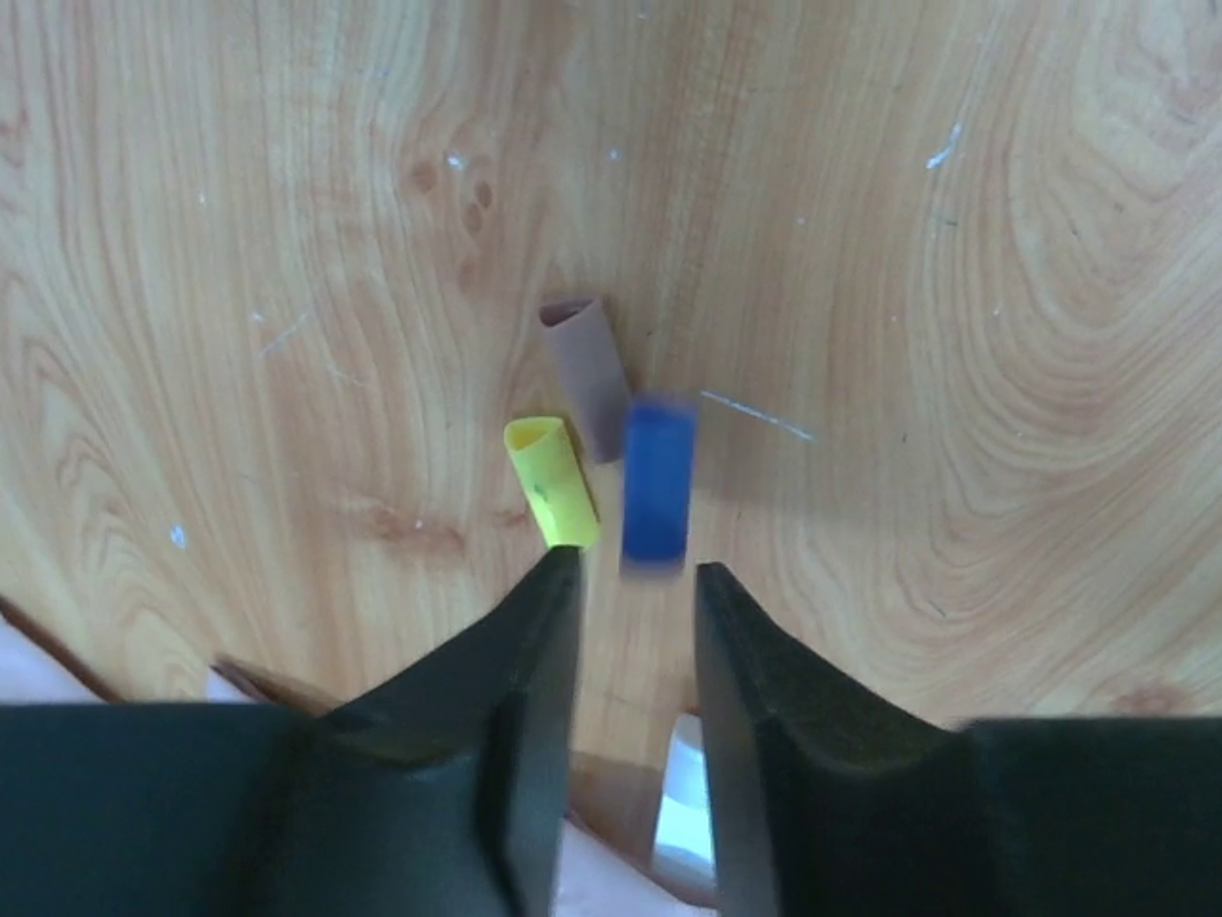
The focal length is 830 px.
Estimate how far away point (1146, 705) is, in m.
0.17
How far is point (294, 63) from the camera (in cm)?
13.6
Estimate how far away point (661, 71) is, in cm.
12.1
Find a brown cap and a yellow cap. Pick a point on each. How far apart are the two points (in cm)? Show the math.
Brown cap: pixel (575, 329), depth ≈ 14.8 cm
Yellow cap: pixel (537, 434), depth ≈ 16.9 cm
Difference in the image plane ≈ 2.0 cm
Depth difference = 16.9 - 14.8 = 2.1 cm
Distance = √(difference in the image plane² + depth difference²) = √(2.0² + 2.1²) = 2.9 cm
